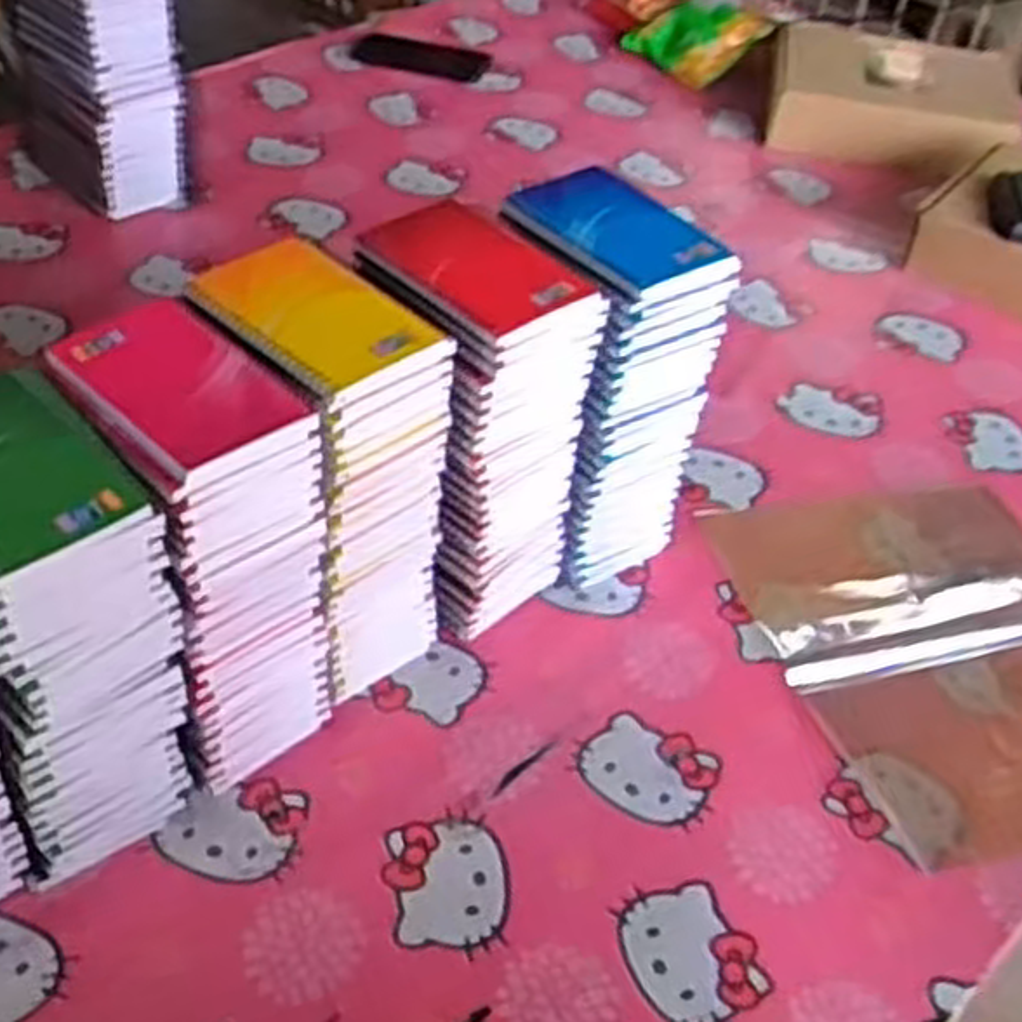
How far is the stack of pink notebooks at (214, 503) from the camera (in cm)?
74.0
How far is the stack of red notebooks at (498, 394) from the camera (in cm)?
84.4
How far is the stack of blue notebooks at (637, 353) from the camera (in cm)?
88.9
